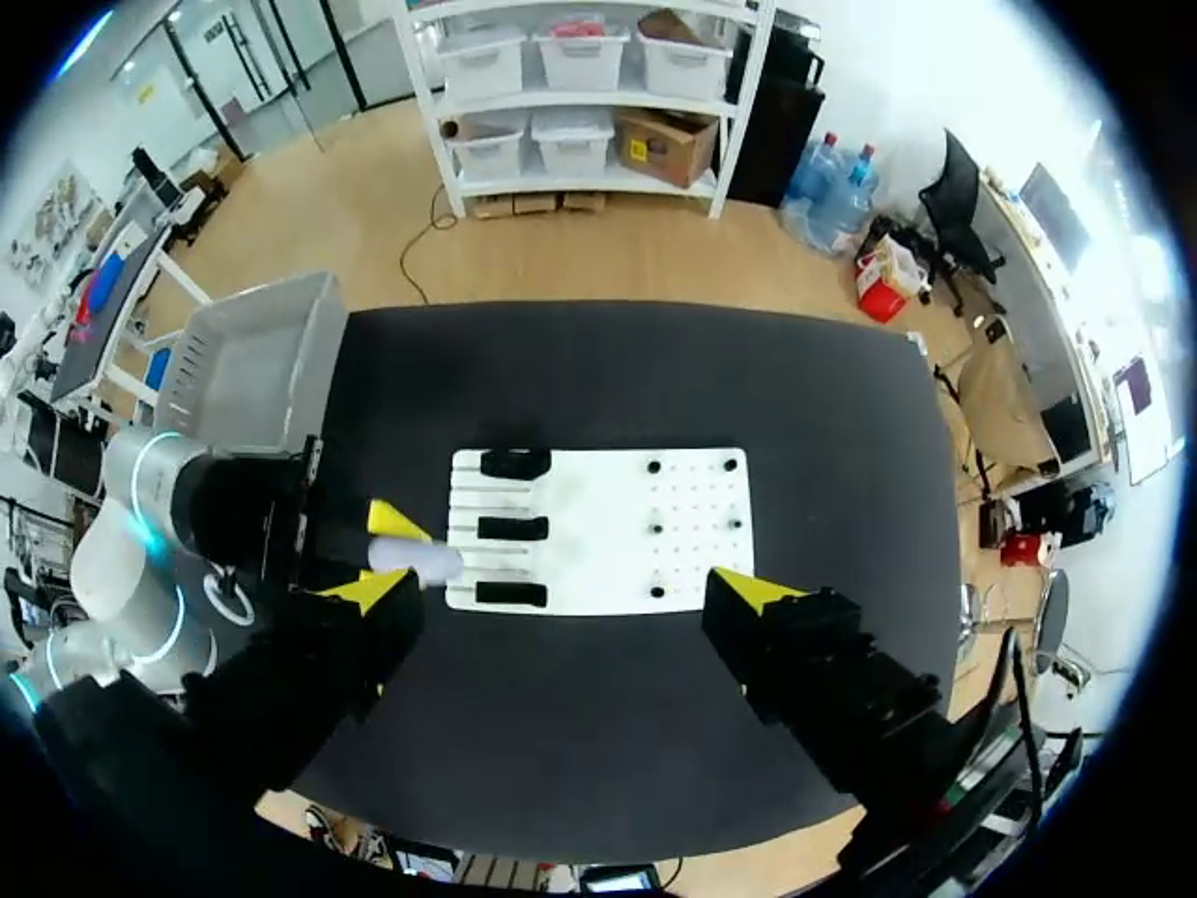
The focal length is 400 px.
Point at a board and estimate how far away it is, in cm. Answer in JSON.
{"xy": [599, 532], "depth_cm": 36.1}
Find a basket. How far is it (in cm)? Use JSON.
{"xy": [245, 365], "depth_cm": 44.7}
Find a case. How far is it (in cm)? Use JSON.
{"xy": [416, 558], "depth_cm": 19.5}
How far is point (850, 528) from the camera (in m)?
0.35
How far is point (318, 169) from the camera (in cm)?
182.7
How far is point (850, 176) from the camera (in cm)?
108.9
